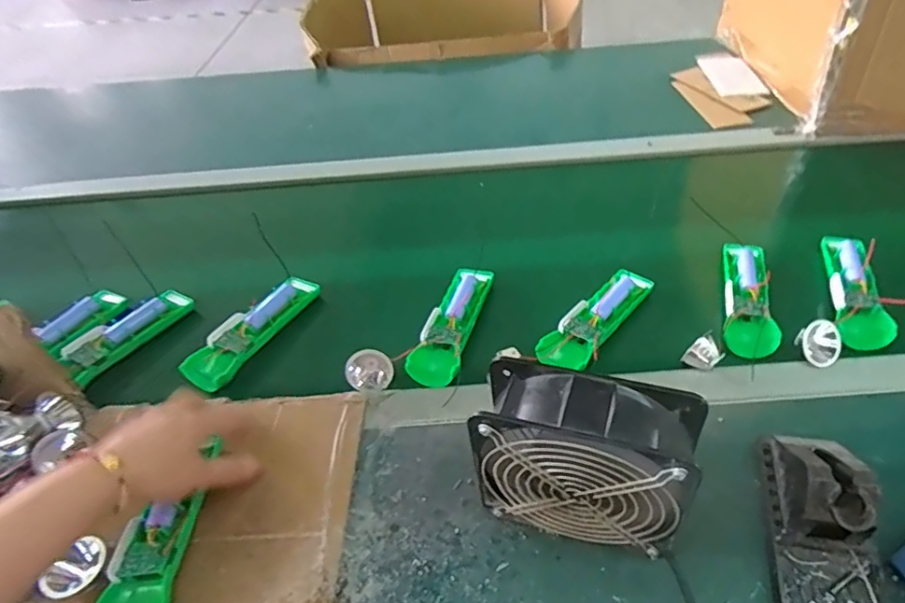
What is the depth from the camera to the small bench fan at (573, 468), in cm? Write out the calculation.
Edge pixels: (467, 430), (701, 478)
Real size across the line of sight ≈ 17.6 cm
Size in pixels = √((701 - 467)² + (478 - 430)²) = 239 px
Focal length ≈ 570 px
Distance = focal length · real size / size in pixels = 570 · 17.6 / 239 = 42.0 cm
